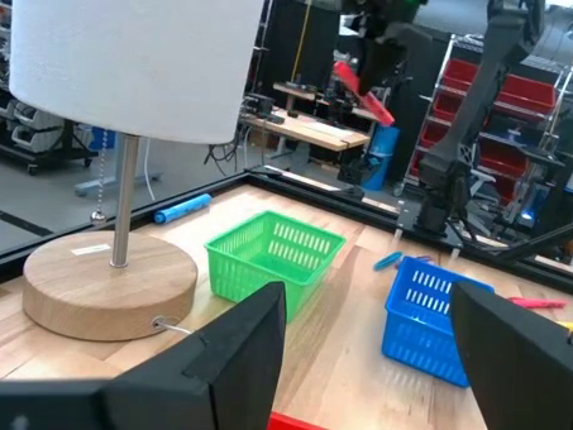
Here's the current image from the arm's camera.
Which direction, up or down in its own view, must the hand go to point right at the white lamp shade?
Answer: Up
How far is it, along the gripper's heading, from the fingertips to the white lamp shade? Answer in centimetres.
Answer: 18 cm
Say whether the white lamp shade is left of the gripper.
Answer: Yes
